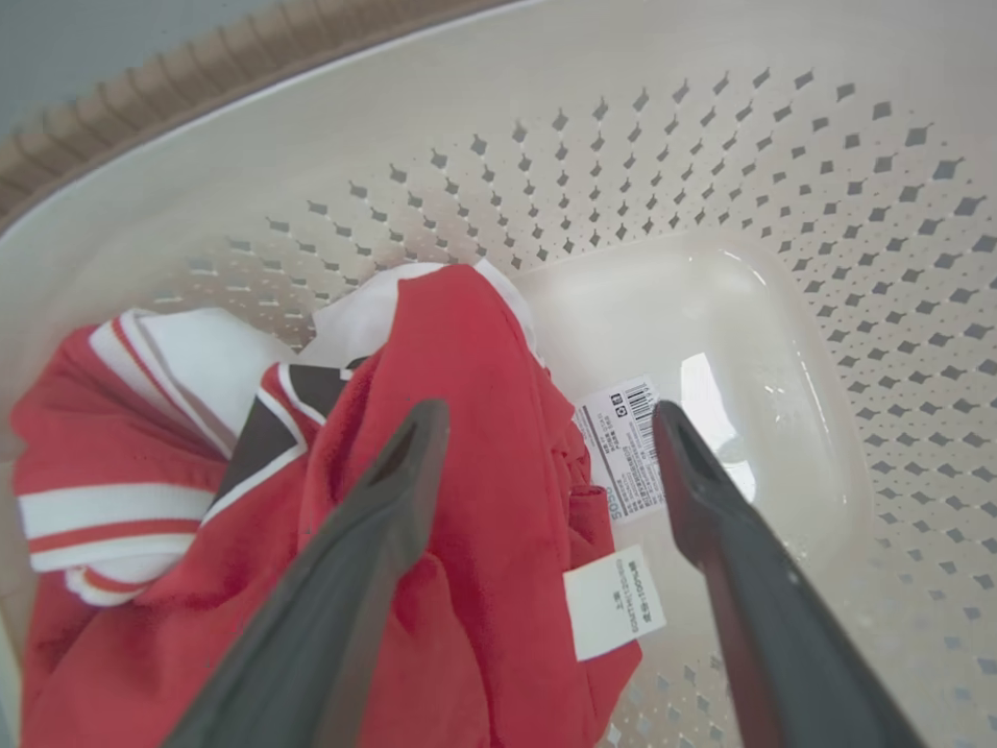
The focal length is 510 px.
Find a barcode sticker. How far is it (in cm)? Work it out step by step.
Location: (614, 410)
Edges: (610, 388), (648, 510)
Span in pixels = sqrt((648 - 610)^2 + (510 - 388)^2) = 128 px
Physical span: about 6.8 cm
Depth = focal length * physical span / span in pixels = 510 * 6.8 / 128 = 27.1 cm
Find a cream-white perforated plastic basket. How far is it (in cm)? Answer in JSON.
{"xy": [777, 189], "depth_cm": 22.0}
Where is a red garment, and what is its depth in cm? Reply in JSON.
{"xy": [105, 681], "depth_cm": 10.0}
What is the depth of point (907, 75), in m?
0.151
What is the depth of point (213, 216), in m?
0.151
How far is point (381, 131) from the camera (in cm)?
15.3
